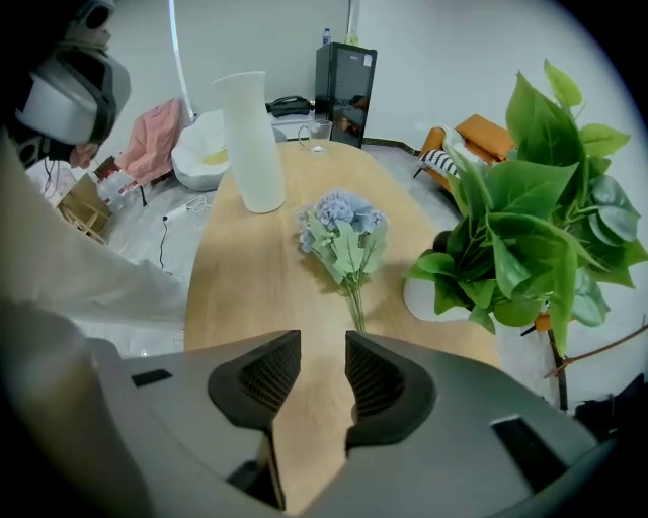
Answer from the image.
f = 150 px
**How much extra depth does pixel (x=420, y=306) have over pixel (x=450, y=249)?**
45 mm.

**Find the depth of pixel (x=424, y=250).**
268 mm.

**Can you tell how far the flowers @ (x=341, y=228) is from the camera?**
180 mm.

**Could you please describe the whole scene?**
A gripper with two dark, ridged fingers is positioned before a wooden table, on which there are blue flowers, a tall white vase, a clear glass cup and a green plant in a white pot. Behind the table are a small black refrigerator, a white rounded chair, a piece of pink fabric and an orange-brown armchair. The room has pale walls and a light floor.

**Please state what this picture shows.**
The picture shows a robot gripper facing a wooden table that holds a bunch of artificial-looking blue flowers, a tall white vase, a clear glass cup and a leafy green plant.

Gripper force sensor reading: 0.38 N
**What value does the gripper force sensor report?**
0.38 N

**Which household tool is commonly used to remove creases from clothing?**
A clothes iron

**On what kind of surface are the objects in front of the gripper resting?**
They are resting on a light-coloured wooden table.

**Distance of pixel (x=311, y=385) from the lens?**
152 mm.

